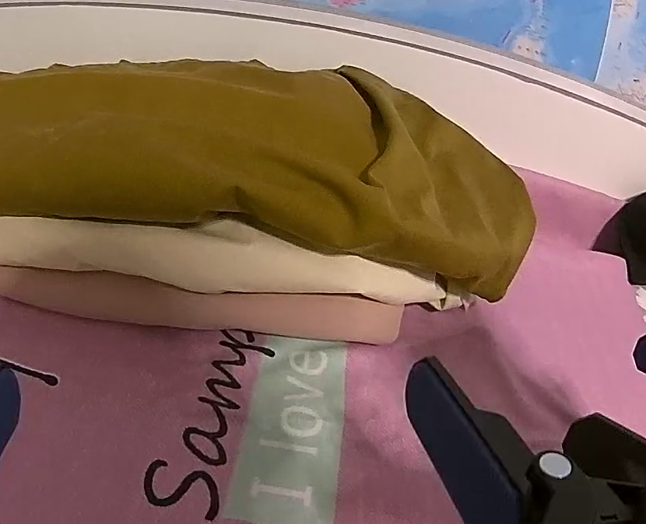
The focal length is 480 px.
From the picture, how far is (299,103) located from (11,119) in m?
0.177

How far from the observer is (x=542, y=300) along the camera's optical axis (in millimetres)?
353

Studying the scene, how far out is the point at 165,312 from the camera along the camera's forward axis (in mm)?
237

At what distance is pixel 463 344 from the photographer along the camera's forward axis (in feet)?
0.963

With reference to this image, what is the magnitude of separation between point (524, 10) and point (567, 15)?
49 millimetres

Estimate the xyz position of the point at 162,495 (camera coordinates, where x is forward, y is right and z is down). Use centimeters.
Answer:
(17.3, -6.1, 9.8)

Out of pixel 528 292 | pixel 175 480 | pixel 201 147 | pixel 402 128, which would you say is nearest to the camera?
pixel 175 480

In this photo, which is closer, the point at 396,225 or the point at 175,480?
the point at 175,480

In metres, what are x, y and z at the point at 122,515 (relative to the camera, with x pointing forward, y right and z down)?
(0.161, -0.074, 0.104)

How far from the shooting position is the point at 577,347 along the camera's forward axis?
31.5 centimetres

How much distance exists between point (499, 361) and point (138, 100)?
0.889 ft

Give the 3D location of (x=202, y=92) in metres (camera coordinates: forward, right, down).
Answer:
(0.261, -0.068, -0.100)

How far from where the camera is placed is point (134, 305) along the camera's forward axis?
0.233m

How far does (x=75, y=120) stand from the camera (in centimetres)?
23.3

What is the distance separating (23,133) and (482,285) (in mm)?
285

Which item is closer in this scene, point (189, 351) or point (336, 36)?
point (189, 351)

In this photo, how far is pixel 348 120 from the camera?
26.9 centimetres

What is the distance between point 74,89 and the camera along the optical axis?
255 mm

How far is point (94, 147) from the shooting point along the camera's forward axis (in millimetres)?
208

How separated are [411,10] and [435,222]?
0.245 meters

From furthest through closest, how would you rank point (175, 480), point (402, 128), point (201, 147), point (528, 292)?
point (528, 292) → point (402, 128) → point (201, 147) → point (175, 480)

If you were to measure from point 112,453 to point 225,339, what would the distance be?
92 millimetres

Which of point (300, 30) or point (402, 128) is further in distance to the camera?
point (300, 30)
